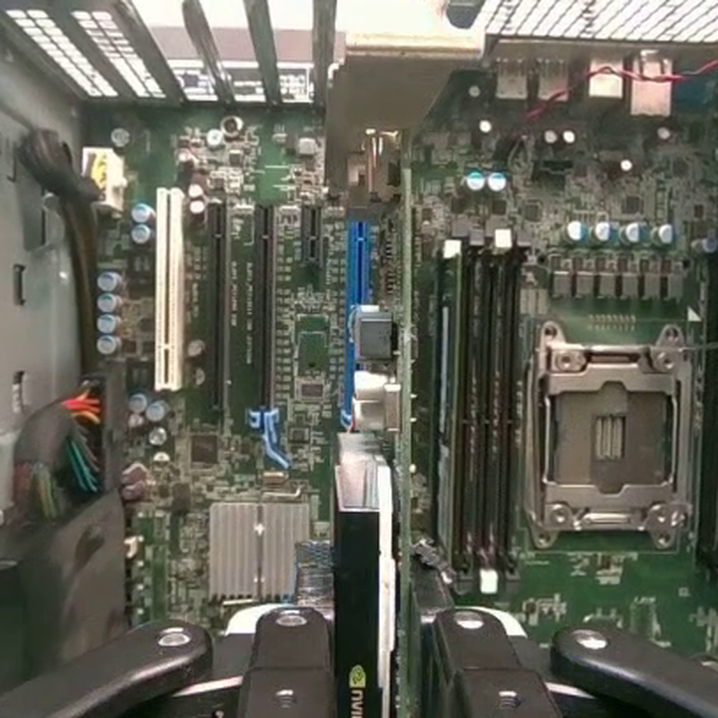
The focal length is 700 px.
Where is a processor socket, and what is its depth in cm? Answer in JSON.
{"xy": [609, 447], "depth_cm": 31.3}
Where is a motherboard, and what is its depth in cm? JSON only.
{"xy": [574, 288], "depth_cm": 30.9}
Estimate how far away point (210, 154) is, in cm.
30.6
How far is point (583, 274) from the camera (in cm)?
30.9
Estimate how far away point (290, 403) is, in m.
0.311
